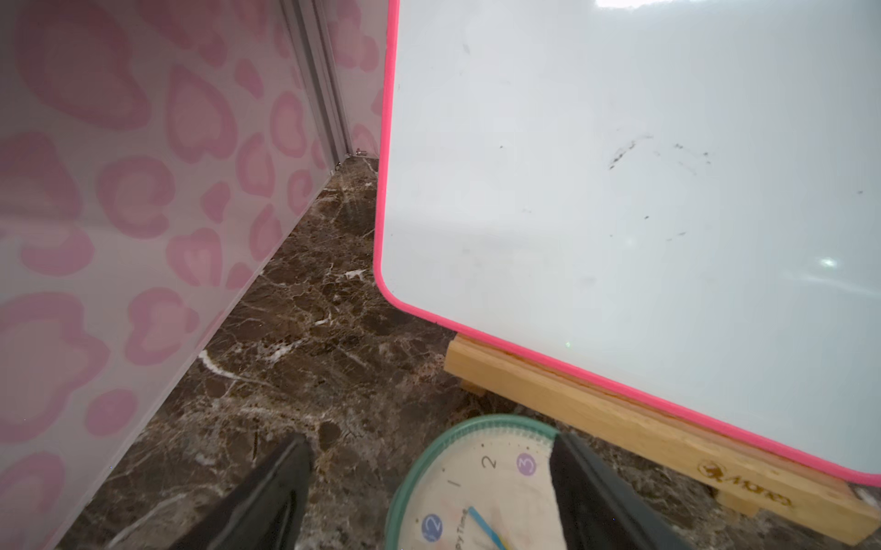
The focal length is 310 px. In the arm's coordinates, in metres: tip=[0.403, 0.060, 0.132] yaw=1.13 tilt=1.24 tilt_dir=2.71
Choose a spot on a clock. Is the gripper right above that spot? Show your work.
Clock: pixel (476, 504)
Spot straight below the gripper: (438, 504)
Error right in the image ≈ 0.020 m
Error up in the image ≈ 0.000 m
Image right, in the arm's axes = (cos(yaw), sin(yaw)) = (cos(1.13), sin(1.13)) = (0.427, 0.904)
Image up, in the arm's axes = (-sin(yaw), cos(yaw)) = (-0.904, 0.427)
Move = error right * image right + error up * image up = 0.020 * (0.427, 0.904) + 0.000 * (-0.904, 0.427) = (0.009, 0.018) m
Goal = tip + move = (0.403, 0.060) + (0.009, 0.018) = (0.412, 0.078) m
Distance to move = sqrt(0.009^2 + 0.018^2) = 0.02012 m
Lined up (within 0.02 m)? 0.02012 >= 0.02, so no
